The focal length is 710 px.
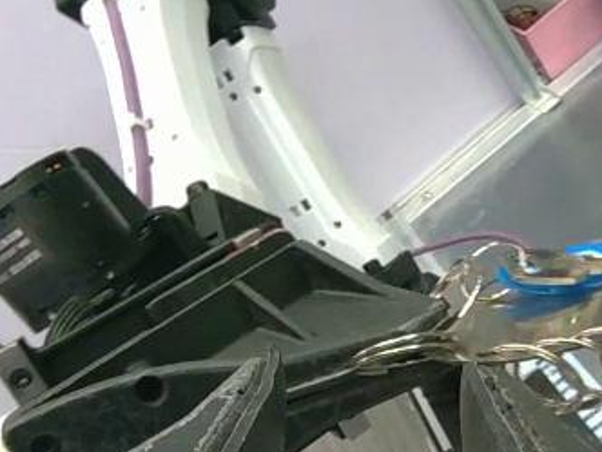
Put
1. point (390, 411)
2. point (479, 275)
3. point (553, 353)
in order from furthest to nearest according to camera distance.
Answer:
point (390, 411) → point (479, 275) → point (553, 353)

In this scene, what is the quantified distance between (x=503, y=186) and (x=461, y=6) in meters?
0.20

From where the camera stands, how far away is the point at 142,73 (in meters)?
0.42

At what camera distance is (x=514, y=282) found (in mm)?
158

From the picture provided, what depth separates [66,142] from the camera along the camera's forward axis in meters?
0.75

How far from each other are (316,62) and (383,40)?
0.07 m

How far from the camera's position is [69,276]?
273mm

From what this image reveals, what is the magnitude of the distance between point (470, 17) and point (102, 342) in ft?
2.14

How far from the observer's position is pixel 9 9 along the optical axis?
0.70 metres

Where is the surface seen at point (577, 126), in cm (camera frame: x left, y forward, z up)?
(-28.7, 72.2, 10.4)

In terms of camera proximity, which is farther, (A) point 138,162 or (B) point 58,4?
(B) point 58,4

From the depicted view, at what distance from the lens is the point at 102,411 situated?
189 mm

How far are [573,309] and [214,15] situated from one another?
389 mm

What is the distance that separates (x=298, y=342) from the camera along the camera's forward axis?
0.18 m

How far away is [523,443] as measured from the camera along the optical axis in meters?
0.09

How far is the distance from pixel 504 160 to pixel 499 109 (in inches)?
3.48

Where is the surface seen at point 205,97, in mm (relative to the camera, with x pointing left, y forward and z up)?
(52, 415, 71)

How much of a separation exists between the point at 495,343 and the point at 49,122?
672mm

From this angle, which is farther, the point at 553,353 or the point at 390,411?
the point at 390,411

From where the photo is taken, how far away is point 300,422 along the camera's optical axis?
6.86 inches

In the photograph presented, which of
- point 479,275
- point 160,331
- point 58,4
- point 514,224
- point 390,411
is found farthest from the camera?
point 514,224

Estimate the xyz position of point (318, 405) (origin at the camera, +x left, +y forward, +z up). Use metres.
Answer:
(-0.004, 0.171, -0.044)

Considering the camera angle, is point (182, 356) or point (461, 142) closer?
point (182, 356)
